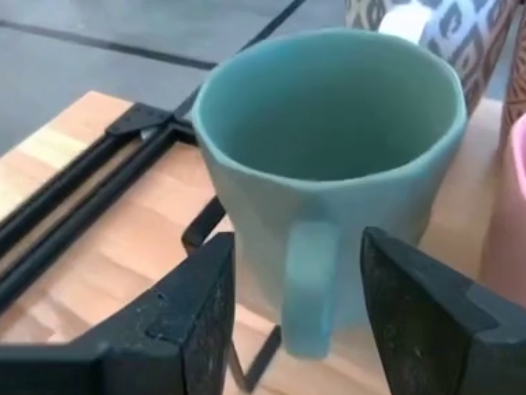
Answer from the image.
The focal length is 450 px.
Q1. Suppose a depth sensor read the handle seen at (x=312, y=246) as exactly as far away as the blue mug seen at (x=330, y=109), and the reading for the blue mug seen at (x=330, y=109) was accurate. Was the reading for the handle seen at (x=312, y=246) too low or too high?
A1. too high

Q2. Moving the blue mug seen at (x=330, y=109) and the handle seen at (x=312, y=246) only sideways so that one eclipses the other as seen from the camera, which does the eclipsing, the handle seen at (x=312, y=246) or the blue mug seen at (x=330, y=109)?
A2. the handle

